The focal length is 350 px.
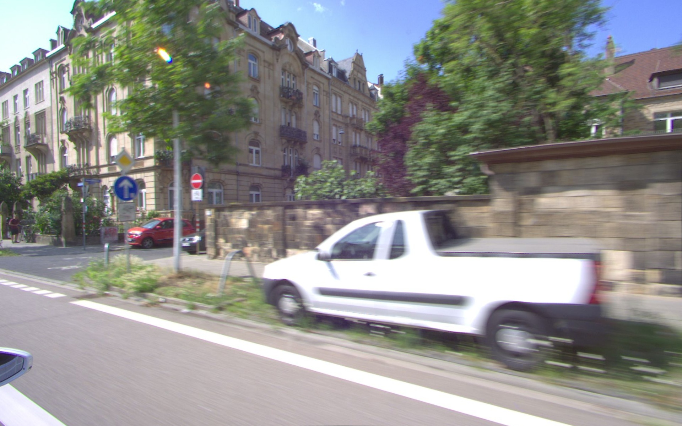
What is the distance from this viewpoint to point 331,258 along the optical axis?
4.58 m

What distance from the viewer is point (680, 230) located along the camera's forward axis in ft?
18.7

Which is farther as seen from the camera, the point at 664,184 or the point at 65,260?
the point at 65,260

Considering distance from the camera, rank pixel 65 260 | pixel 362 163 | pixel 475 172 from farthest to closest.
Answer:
1. pixel 362 163
2. pixel 65 260
3. pixel 475 172

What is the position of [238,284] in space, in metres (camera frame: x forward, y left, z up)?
(7.50, 2.21, -1.34)

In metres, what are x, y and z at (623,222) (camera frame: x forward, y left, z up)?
(6.15, -4.97, -0.05)

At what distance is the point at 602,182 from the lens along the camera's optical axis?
6285 millimetres

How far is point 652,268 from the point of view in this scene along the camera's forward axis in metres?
5.93

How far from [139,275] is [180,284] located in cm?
80

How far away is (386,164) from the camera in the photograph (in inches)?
560

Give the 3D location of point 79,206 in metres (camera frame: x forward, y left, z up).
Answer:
(19.78, 14.84, 0.71)

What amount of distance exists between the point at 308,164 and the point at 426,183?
25.3 m

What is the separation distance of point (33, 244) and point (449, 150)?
72.7ft

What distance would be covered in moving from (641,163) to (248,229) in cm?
970

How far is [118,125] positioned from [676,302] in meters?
10.9

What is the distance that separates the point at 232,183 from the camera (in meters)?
27.7

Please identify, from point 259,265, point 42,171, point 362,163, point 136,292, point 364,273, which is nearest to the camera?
point 364,273

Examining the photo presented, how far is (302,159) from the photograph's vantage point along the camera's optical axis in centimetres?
3487

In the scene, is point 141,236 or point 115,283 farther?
point 141,236

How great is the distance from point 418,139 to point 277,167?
2357 cm

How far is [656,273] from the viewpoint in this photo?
19.4ft

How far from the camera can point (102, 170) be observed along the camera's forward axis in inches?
1133

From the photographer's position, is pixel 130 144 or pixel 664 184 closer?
pixel 664 184
